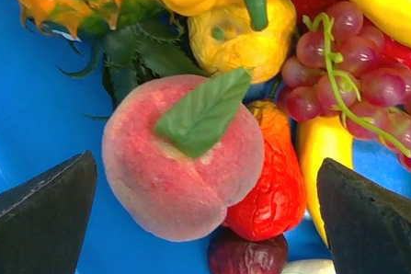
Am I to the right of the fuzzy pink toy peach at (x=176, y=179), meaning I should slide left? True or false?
true

